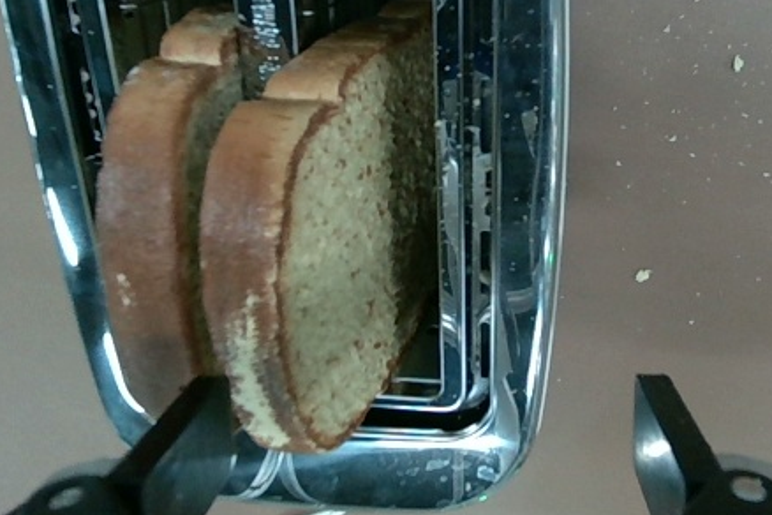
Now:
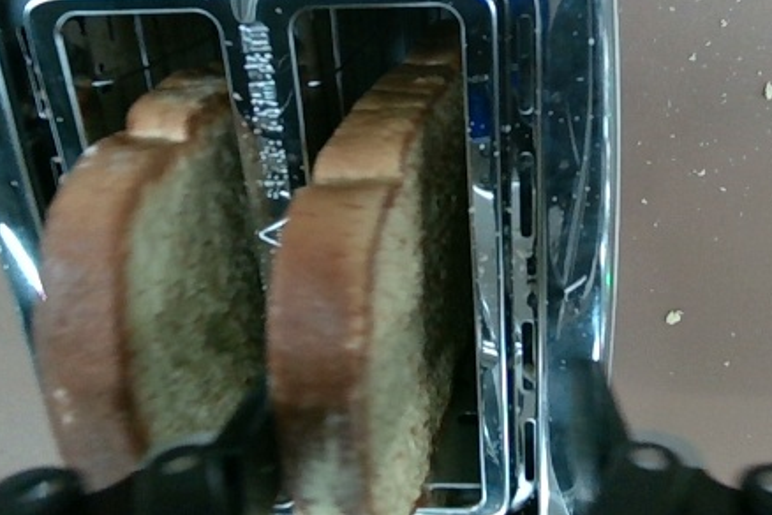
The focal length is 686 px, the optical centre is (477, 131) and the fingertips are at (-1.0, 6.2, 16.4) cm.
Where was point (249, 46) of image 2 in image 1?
out of view
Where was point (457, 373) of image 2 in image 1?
[424, 307]
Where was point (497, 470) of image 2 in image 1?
[455, 363]
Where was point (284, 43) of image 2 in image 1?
out of view
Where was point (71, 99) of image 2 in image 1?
[101, 16]
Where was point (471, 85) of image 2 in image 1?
[439, 14]
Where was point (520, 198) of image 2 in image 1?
[481, 117]
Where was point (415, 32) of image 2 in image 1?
out of view
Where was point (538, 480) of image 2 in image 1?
[490, 374]
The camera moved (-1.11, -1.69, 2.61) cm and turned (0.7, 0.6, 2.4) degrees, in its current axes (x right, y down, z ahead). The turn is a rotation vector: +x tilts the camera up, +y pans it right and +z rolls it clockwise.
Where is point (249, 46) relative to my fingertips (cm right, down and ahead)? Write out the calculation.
Same point in image 1: out of view, so can't triangulate
Depth by eye ≈ 14.5 cm
Right of the camera = (x − centre x) × depth ÷ focal length = (249 − 477) × 14.5 ÷ 686 = -4.8 cm
Down from the camera = (y − centre y) × depth ÷ focal length = (46 − 131) × 14.5 ÷ 686 = -1.8 cm
Offset = (right, down, depth) − fingertips = (-4.8, -1.8, 14.5) − (-1.0, 6.2, 16.4) = (-3.8, -8.0, -1.9) cm
Between the fingers? no
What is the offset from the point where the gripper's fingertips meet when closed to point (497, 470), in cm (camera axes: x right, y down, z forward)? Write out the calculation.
Same point in image 1: (455, 363)
Lens distortion: small
With the camera's turn undone = (455, 363) rotated by (-0.7, -0.6, -2.4) degrees = (458, 373)
Parallax in y = 373 − 470 = -97 px
Pixels from centre = 373 − 131 = 242 px
Depth = (focal length × move down − pixels from centre × move ahead) ÷ parallax = (686 × (-1.69) − 242 × 2.61) ÷ (-97) = (-1159.34 − 631.62) ÷ (-97) = -1790.96 ÷ (-97) = 18.5 cm
Right of the camera = (x − centre x) × depth ÷ focal length = (497 − 477) × 18.5 ÷ 686 = 0.5 cm
Down from the camera = (y − centre y) × depth ÷ focal length = (470 − 131) × 18.5 ÷ 686 = 9.1 cm
Offset = (right, down, depth) − fingertips = (0.5, 9.1, 18.5) − (-1.0, 6.2, 16.4) = (1.5, 2.9, 2.1) cm
Between the fingers? no
